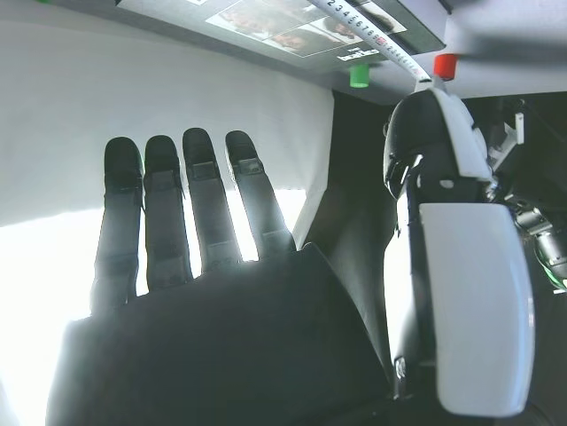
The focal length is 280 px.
how far away is the surface at 34,321 from the camera in this shot
(1) 94 cm (2) 52 cm (3) 28 cm (4) 16 cm
=> (3)
What's the distance to the surface at 299,47 from the camera position?
(1) 29 cm (2) 107 cm (3) 206 cm (4) 55 cm
=> (1)
Depth reading at the surface at 58,279?
(1) 61 cm (2) 29 cm (3) 265 cm (4) 127 cm
=> (2)
depth check: the surface at 458,37 vs the surface at 269,106, which is farther
(1) the surface at 458,37 (2) the surface at 269,106
=> (2)
Of the surface at 76,308 and the surface at 482,86, which has the smaller depth?
(1) the surface at 482,86 (2) the surface at 76,308
=> (2)
How distant is the surface at 458,37 from the surface at 76,308?
(1) 237 cm (2) 116 cm (3) 484 cm (4) 56 cm
=> (4)
